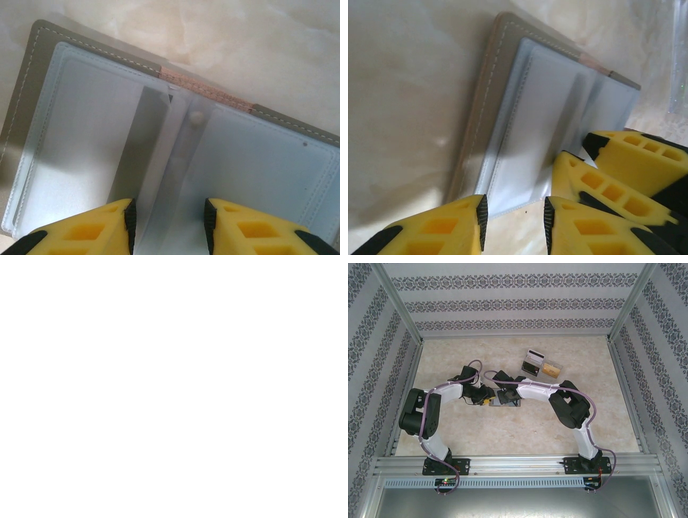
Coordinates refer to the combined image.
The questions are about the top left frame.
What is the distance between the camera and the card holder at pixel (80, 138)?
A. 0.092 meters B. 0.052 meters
A
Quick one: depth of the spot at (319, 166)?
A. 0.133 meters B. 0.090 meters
B
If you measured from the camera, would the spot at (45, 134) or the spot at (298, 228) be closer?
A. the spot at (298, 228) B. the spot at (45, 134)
A
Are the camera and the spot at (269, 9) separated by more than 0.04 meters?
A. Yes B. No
A
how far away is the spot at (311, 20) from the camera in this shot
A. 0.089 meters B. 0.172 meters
A
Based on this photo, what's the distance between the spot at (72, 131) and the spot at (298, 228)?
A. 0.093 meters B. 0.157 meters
A
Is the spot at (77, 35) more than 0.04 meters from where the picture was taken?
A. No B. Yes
B
